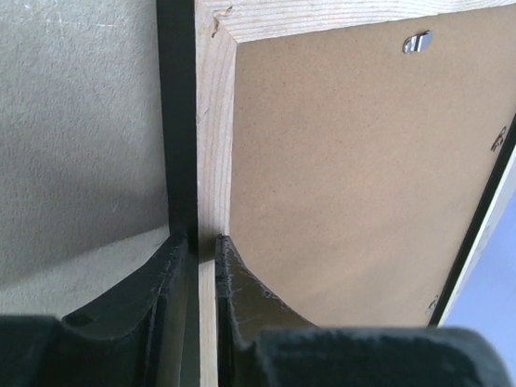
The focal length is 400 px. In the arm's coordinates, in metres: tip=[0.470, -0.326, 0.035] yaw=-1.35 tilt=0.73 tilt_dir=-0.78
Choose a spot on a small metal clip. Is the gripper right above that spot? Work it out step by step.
Small metal clip: pixel (418, 42)
Going straight down, the gripper lands at: (183, 224)
Gap right in the picture ≈ 0.130 m
Gap up in the picture ≈ 0.060 m
Picture right, in the arm's axes = (cos(yaw), sin(yaw)) = (cos(-1.35), sin(-1.35)) = (0.219, -0.976)
Picture up, in the arm's axes = (-sin(yaw), cos(yaw)) = (0.976, 0.219)
Move = gap right · picture right + gap up · picture up = 0.130 · (0.219, -0.976) + 0.060 · (0.976, 0.219) = (0.087, -0.114) m
Goal = tip + move = (0.470, -0.326) + (0.087, -0.114) = (0.557, -0.440) m
Distance to move = √(0.087² + (-0.114)²) = 0.143 m
Lined up (within 0.02 m)? 0.143 ≥ 0.02, so no
